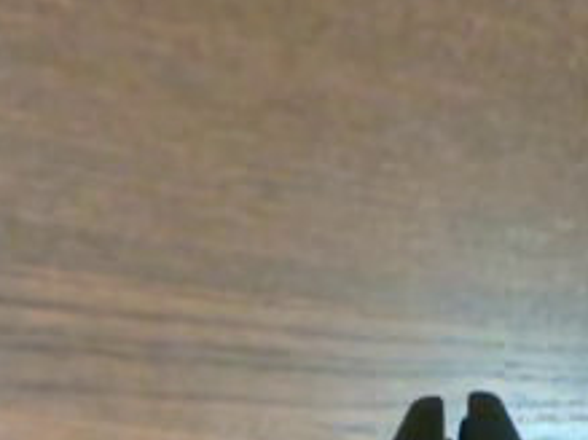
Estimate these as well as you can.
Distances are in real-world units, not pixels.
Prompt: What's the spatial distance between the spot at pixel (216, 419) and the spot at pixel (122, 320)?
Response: Measured in 3D, the distance from the spot at pixel (216, 419) to the spot at pixel (122, 320) is 3.6 cm.

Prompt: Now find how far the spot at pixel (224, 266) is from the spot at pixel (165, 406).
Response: The direct distance between the spot at pixel (165, 406) and the spot at pixel (224, 266) works out to 4.0 cm.

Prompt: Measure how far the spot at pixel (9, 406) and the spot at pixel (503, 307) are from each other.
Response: A straight line from the spot at pixel (9, 406) to the spot at pixel (503, 307) would be 12.7 cm long.

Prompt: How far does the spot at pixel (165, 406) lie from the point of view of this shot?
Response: The distance between the lens and the spot at pixel (165, 406) is 23.9 cm.

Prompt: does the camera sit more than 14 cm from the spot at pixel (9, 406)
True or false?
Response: true

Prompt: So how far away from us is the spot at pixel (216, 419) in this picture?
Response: The camera sees the spot at pixel (216, 419) at a depth of 24.1 cm.

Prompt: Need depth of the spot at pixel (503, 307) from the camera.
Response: Along the camera's viewing axis, the spot at pixel (503, 307) is 23.8 cm out.

